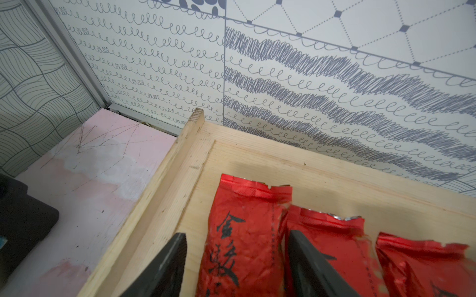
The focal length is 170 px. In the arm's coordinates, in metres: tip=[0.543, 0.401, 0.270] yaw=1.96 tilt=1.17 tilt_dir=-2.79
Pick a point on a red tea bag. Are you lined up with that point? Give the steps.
Red tea bag: pixel (338, 237)
Spot straight below the gripper: (236, 240)
Gap right in the image ≈ 0.064 m
Gap up in the image ≈ 0.004 m
Image right, in the arm's axes = (cos(yaw), sin(yaw)) = (cos(1.96), sin(1.96)) = (-0.379, 0.925)
Image up, in the arm's axes = (-sin(yaw), cos(yaw)) = (-0.925, -0.379)
Move = gap right × image right + gap up × image up = 0.064 × (-0.379, 0.925) + 0.004 × (-0.925, -0.379) = (-0.028, 0.058) m
Target = tip + move = (0.543, 0.401) + (-0.028, 0.058) = (0.515, 0.459) m
Distance to move = √((-0.028)² + 0.058²) = 0.064 m
Lined up (within 0.02 m)? 0.064 ≥ 0.02, so no
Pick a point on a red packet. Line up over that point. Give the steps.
Red packet: pixel (242, 266)
Spot straight below the gripper: (236, 240)
Gap right in the image ≈ 0.003 m
Gap up in the image ≈ -0.012 m
Image right, in the arm's axes = (cos(yaw), sin(yaw)) = (cos(1.96), sin(1.96)) = (-0.379, 0.925)
Image up, in the arm's axes = (-sin(yaw), cos(yaw)) = (-0.925, -0.379)
Move = gap right × image right + gap up × image up = 0.003 × (-0.379, 0.925) + (-0.012) × (-0.925, -0.379) = (0.010, 0.007) m
Target = tip + move = (0.543, 0.401) + (0.010, 0.007) = (0.553, 0.408) m
Distance to move = √(0.010² + 0.007²) = 0.012 m
Already lined up (within 0.02 m)? 0.012 < 0.02, so yes
